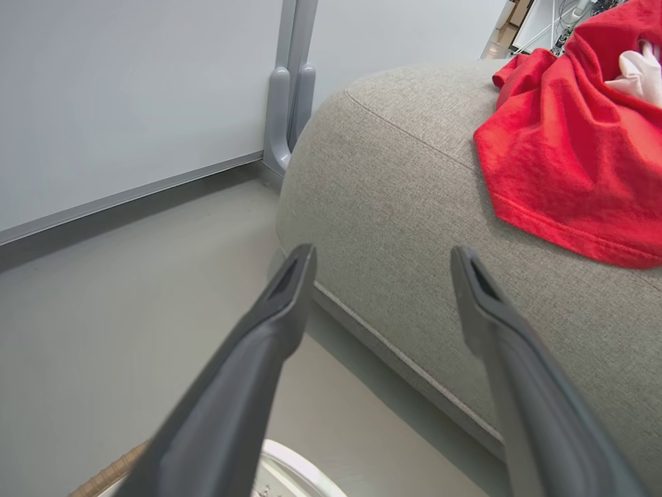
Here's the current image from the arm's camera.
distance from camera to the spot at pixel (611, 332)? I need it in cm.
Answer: Close to 22.6 cm.
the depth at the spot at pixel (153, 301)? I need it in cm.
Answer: About 48.1 cm.
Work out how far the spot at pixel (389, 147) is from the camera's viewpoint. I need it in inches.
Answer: I'd estimate 11.8 in.
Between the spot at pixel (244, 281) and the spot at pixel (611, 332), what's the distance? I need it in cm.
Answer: Looks like 46.0 cm.
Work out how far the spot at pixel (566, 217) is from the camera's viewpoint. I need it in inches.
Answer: It's about 9.1 in away.
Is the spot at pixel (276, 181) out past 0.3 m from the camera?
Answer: Yes.
